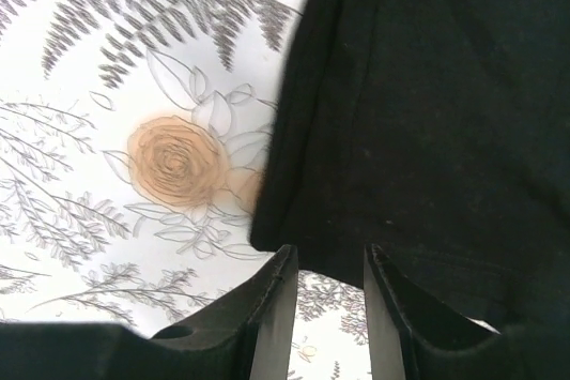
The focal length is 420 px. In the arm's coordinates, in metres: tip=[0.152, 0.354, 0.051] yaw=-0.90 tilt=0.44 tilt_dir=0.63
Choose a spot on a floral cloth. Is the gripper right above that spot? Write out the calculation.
Floral cloth: at (137, 49)
Spot straight below the gripper: (329, 216)
Error right in the picture ≈ -0.068 m
Error up in the picture ≈ 0.067 m
Picture right, in the arm's axes = (cos(yaw), sin(yaw)) = (cos(-0.90), sin(-0.90)) = (0.622, -0.783)
Picture up, in the arm's axes = (-sin(yaw), cos(yaw)) = (0.783, 0.622)
Move = error right · picture right + error up · picture up = -0.068 · (0.622, -0.783) + 0.067 · (0.783, 0.622) = (0.010, 0.095) m
Goal = tip + move = (0.152, 0.354) + (0.010, 0.095) = (0.162, 0.449) m
Length of the move = √(0.010² + 0.095²) = 0.096 m
Lined up (within 0.02 m)? 0.096 ≥ 0.02, so no
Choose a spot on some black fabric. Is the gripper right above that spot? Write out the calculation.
Black fabric: at (477, 121)
Spot straight below the gripper: (329, 216)
Error right in the picture ≈ 0.057 m
Error up in the picture ≈ 0.041 m
Picture right, in the arm's axes = (cos(yaw), sin(yaw)) = (cos(-0.90), sin(-0.90)) = (0.622, -0.783)
Picture up, in the arm's axes = (-sin(yaw), cos(yaw)) = (0.783, 0.622)
Move = error right · picture right + error up · picture up = 0.057 · (0.622, -0.783) + 0.041 · (0.783, 0.622) = (0.068, -0.019) m
Goal = tip + move = (0.152, 0.354) + (0.068, -0.019) = (0.220, 0.335) m
Length of the move = √(0.068² + (-0.019)²) = 0.071 m
Lined up (within 0.02 m)? 0.071 ≥ 0.02, so no
